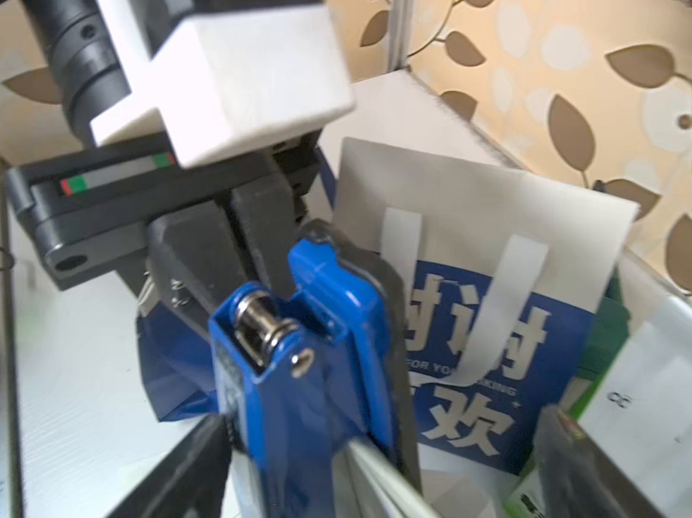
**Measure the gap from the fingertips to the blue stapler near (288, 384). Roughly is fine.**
3 centimeters.

